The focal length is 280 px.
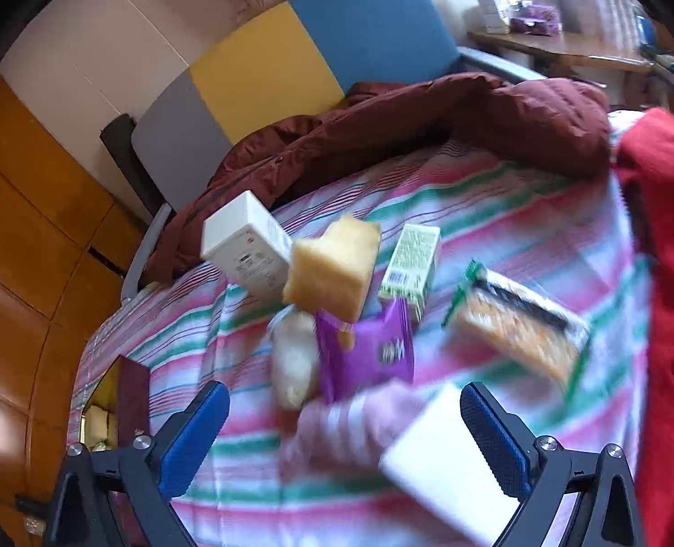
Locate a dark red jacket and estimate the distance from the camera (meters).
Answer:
[459,120], 0.249 meters

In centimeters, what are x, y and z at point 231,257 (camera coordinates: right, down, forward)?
(-8.7, -1.4, 21.7)

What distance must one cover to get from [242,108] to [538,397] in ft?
3.004

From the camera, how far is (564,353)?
0.395ft

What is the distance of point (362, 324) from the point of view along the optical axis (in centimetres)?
15.9

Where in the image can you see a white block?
[450, 464]

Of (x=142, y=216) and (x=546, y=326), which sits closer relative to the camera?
(x=546, y=326)

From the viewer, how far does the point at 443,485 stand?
0.101 m

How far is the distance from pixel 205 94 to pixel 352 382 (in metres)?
0.923

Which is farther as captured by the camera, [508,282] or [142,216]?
[142,216]

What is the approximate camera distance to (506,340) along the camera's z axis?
0.478 feet

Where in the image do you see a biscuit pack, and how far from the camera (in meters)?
[522,332], 0.142 meters

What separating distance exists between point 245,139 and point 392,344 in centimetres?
44.0

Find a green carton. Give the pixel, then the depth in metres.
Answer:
(411, 262), 0.197 metres

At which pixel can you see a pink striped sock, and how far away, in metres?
(346, 432), 0.138 metres

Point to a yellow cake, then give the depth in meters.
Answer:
(332, 269), 0.176 meters

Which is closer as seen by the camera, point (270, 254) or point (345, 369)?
point (345, 369)

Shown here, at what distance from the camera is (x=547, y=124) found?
0.525 feet

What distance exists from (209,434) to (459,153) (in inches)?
13.18

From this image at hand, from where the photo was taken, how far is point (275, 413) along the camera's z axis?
202mm

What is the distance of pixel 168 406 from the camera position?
0.869 ft

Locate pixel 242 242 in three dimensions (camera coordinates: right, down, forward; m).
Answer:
(-0.073, -0.025, 0.209)

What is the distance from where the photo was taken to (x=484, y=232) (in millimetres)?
216
